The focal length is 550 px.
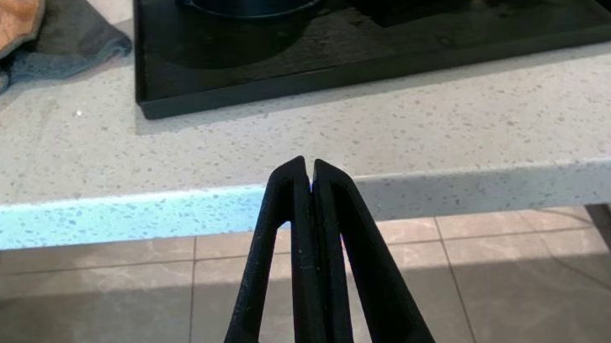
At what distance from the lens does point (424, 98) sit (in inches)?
14.62

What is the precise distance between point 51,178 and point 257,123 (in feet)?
0.436

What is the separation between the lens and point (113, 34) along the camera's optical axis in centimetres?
43.4

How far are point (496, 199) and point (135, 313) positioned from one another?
1.042 metres

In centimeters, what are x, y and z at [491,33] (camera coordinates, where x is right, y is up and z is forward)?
(13.2, 9.9, 41.3)

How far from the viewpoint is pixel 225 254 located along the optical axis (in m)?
1.308

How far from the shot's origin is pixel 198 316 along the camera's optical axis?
119.5cm

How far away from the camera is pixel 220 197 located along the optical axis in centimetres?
32.3

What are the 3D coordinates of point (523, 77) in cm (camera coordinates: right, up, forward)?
(14.3, 6.2, 38.2)

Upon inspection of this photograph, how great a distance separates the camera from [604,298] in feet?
3.944

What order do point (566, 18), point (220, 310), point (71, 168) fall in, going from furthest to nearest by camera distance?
point (220, 310) > point (566, 18) > point (71, 168)

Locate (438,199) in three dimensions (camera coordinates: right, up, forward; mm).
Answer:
(79, -18, 339)

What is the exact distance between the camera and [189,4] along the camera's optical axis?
45.7 cm

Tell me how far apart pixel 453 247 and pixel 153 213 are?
3.534ft

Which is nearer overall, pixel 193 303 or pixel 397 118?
pixel 397 118

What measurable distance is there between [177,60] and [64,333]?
3.242 ft

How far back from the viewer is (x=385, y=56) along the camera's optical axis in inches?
14.91

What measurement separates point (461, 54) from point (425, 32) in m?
0.043

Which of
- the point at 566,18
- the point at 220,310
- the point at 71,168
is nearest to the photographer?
the point at 71,168

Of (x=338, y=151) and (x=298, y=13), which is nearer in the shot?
(x=338, y=151)

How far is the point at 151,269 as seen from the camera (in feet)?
4.202

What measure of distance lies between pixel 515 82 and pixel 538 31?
6.0 cm

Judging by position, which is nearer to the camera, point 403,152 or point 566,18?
point 403,152
